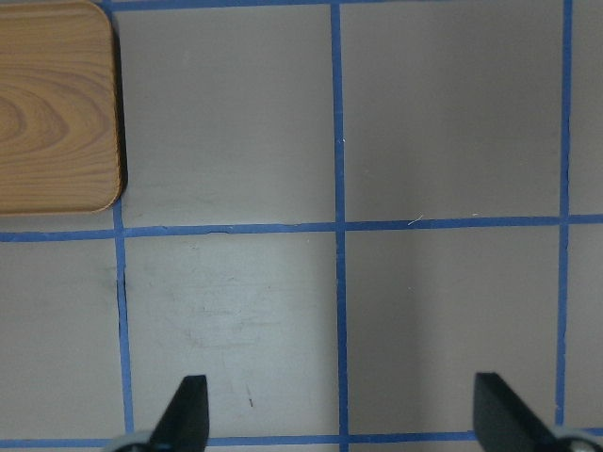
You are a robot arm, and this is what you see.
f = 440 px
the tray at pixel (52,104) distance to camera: 46.7 cm
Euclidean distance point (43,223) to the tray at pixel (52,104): 13.0 cm
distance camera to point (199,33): 46.3 cm
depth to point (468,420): 49.0 cm
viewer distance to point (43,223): 47.8 cm
